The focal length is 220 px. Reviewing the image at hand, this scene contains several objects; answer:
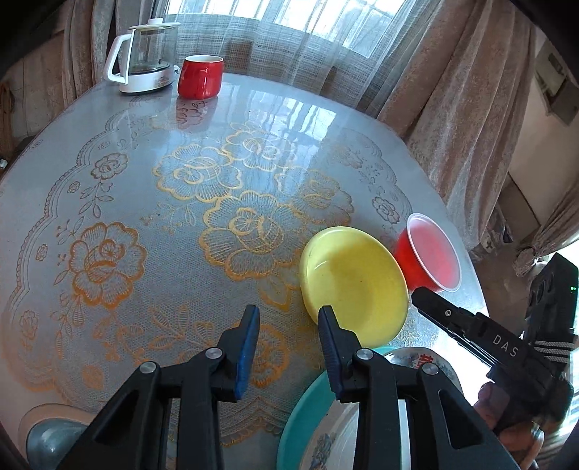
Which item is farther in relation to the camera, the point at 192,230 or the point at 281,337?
the point at 192,230

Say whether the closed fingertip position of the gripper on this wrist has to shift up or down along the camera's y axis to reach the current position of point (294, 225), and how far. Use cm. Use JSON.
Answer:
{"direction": "up", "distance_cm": 6.4}

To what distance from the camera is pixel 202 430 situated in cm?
4.2

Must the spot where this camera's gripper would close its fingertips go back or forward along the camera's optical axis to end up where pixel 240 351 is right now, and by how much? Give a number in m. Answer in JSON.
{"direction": "back", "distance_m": 0.052}

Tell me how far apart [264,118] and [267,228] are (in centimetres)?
26.0

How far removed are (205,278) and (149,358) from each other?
3.38 inches

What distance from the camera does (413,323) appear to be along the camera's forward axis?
0.235 meters

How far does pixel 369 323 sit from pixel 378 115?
0.894m

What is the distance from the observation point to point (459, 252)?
1.226 ft

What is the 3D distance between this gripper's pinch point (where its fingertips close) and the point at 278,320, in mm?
62

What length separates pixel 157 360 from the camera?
0.441ft

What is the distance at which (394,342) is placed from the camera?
213 millimetres

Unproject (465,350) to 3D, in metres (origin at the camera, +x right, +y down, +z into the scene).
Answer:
(0.287, 0.159, 0.246)

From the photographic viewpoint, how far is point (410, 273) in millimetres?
237

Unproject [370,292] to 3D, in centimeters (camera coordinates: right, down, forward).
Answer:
(8.8, 4.3, 22.4)

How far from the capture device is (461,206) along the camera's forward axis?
2.943 ft

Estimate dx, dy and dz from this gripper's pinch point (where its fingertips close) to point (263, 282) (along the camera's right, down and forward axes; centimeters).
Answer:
(-2.2, -0.7, 7.0)

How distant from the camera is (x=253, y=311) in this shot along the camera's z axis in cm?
10.7

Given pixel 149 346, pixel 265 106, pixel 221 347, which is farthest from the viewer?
pixel 265 106

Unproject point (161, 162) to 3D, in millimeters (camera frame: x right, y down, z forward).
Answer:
(-160, -113, 231)

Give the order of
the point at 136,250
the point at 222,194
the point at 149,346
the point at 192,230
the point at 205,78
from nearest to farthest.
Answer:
the point at 149,346 < the point at 136,250 < the point at 192,230 < the point at 222,194 < the point at 205,78

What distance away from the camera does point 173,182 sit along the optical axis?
222 millimetres

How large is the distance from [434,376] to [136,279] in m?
0.211

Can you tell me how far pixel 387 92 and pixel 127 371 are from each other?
1067 mm

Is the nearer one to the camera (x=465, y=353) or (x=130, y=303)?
(x=130, y=303)

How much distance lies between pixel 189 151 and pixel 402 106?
0.845m

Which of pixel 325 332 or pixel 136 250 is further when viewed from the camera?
pixel 136 250
